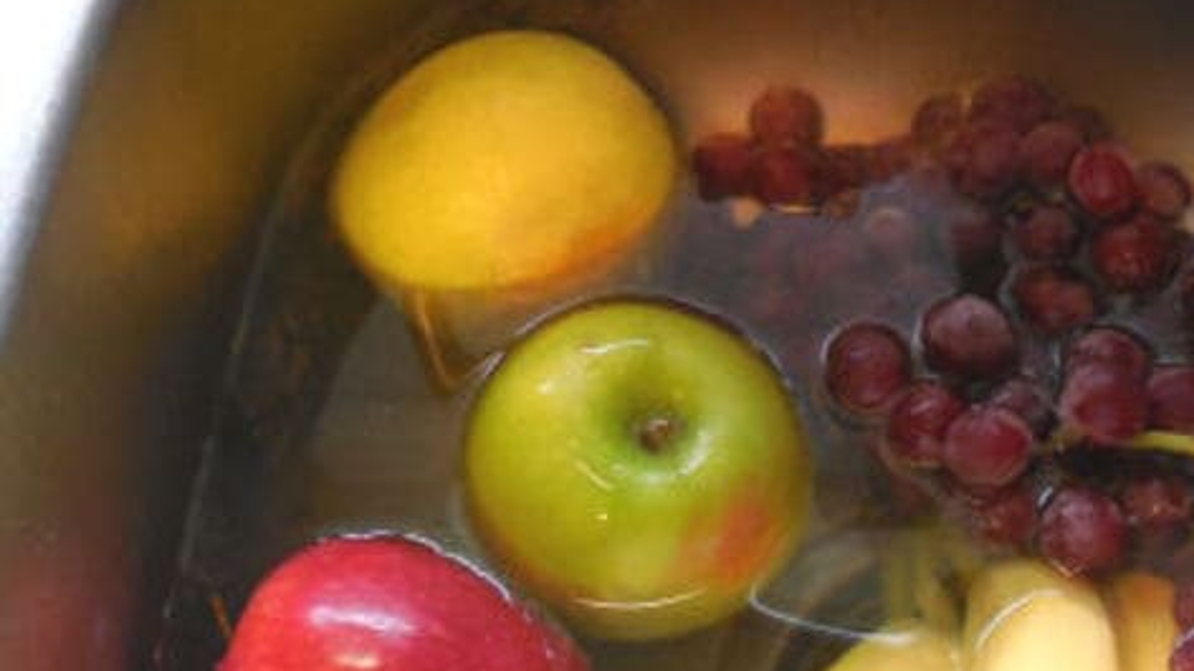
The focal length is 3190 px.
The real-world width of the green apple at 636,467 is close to 7.5 centimeters.
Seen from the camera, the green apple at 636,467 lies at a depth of 68.1 centimeters.
